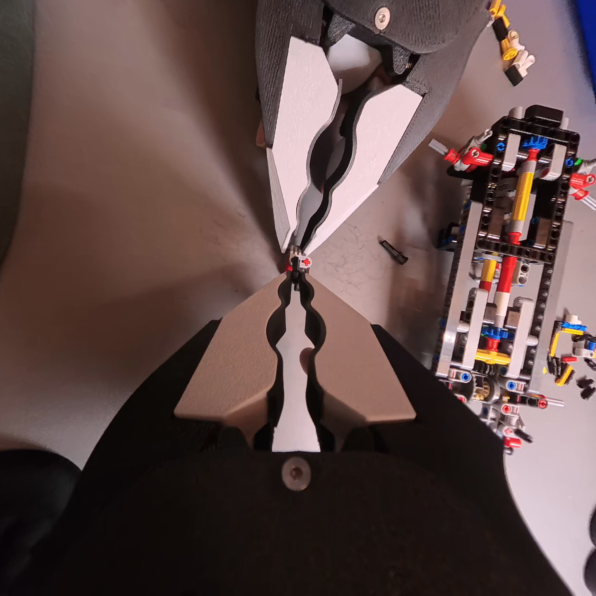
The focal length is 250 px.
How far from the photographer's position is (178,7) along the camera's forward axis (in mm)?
163

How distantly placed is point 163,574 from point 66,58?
244 millimetres

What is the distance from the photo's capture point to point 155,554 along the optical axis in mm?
40

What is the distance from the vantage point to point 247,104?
174 millimetres

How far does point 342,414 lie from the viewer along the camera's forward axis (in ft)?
0.22

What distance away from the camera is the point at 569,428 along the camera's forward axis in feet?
0.81

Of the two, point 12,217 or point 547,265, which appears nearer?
point 12,217

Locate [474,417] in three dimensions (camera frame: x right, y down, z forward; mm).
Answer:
(45, 30, 64)

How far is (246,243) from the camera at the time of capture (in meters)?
0.17

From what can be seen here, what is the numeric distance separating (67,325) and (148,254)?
61mm

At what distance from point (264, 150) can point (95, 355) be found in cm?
17.2

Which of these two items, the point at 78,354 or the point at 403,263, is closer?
the point at 78,354

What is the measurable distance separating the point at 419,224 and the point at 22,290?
271 mm

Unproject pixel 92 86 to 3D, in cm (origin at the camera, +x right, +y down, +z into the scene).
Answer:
(-12.4, -12.8, 15.1)

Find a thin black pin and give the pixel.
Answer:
[295,269]

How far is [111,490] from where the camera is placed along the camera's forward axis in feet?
0.17

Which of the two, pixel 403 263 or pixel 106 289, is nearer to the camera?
pixel 106 289

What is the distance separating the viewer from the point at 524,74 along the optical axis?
0.751 feet
